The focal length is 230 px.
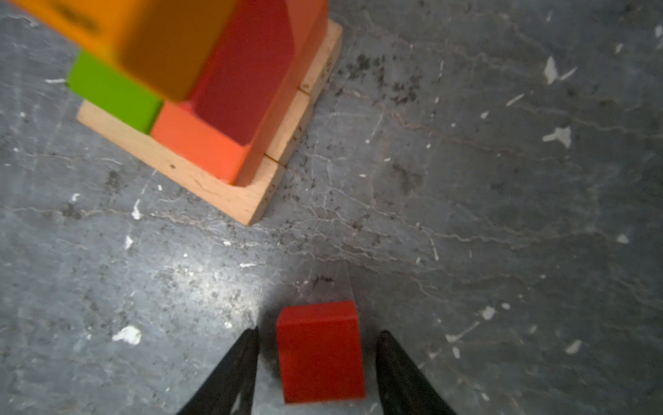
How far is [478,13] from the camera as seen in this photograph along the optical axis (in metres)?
0.09

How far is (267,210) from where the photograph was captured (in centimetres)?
9.9

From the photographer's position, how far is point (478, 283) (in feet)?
0.31

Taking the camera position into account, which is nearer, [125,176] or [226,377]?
[226,377]

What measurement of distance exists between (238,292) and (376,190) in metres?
0.07

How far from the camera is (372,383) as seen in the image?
6.7cm

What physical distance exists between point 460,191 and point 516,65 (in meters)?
0.05

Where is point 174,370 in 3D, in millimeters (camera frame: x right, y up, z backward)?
(-63, -67, -102)

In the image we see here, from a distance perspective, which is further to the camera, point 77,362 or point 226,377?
point 77,362

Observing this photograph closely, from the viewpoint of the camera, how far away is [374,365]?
0.07 metres

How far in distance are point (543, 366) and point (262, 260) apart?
0.405ft

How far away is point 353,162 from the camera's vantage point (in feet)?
0.32

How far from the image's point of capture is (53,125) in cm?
10.2

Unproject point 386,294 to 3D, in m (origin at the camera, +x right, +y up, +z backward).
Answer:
(0.029, -0.034, -0.097)

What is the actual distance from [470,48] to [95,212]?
0.563 feet

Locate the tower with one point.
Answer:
[237,72]

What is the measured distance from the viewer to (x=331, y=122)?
0.317 ft

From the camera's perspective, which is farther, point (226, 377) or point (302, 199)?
point (302, 199)
